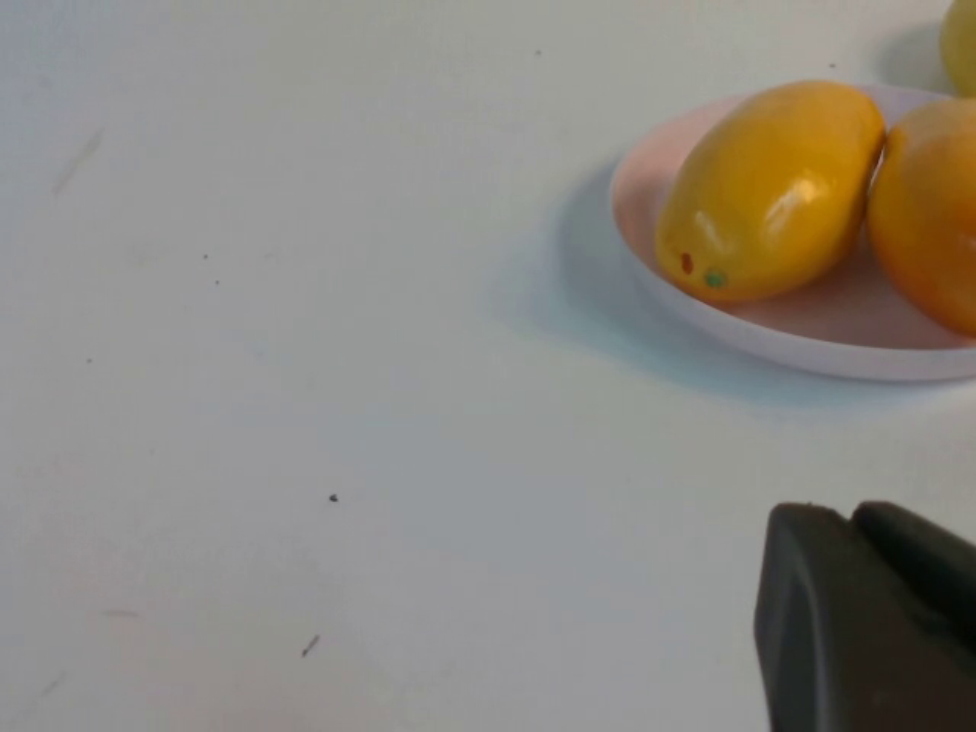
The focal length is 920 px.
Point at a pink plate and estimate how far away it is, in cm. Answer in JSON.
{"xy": [842, 327], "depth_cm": 31.9}
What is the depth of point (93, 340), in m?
0.370
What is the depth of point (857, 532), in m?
0.101
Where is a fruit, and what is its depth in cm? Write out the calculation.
Pixel: (764, 206)
Edges: (682, 166), (863, 217)
Size in the image = √((863 − 682)² + (217 − 166)²) = 188 px
True size ≈ 6.2 cm
Depth = focal length × true size ÷ size in the image = 920 × 6.2 ÷ 188 = 30.3 cm
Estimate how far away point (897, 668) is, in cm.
7.3
